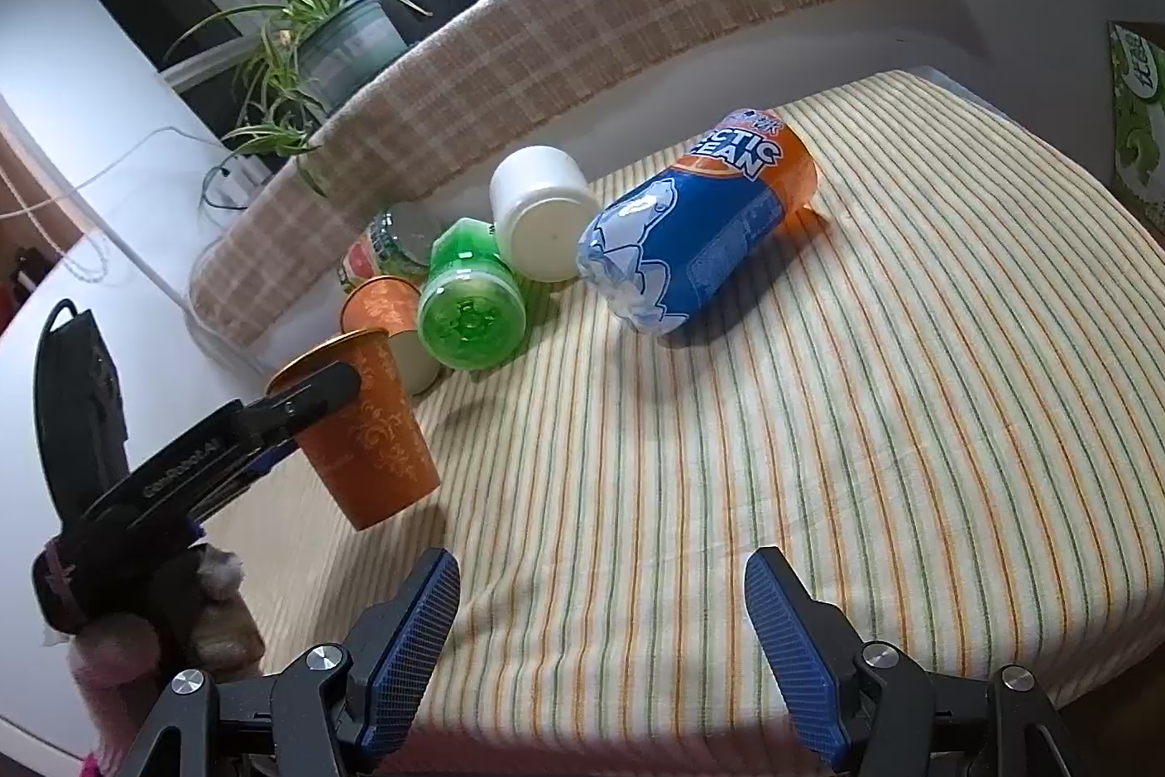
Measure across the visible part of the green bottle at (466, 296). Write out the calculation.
Real size ≈ 6.0 cm
Edges: (417, 316), (514, 278)
Size in the image = √((514 - 417)² + (316 - 278)²) = 104 px
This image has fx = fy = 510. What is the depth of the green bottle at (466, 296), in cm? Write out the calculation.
Depth = focal length × real size / size in the image = 510 × 6.0 / 104 = 29.4 cm
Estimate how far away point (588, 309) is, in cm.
29.7
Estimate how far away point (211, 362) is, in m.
0.576
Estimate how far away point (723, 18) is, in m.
0.323
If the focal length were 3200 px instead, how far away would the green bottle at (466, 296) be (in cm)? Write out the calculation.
Depth = focal length × real size / size in the image = 3200 × 6.0 / 104 = 184.6 cm
